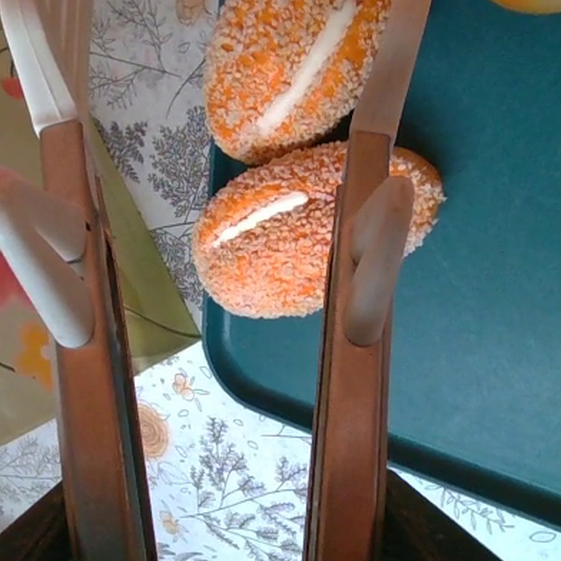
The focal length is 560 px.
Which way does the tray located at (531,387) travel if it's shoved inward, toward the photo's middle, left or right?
left
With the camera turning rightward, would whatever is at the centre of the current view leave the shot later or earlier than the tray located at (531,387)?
earlier
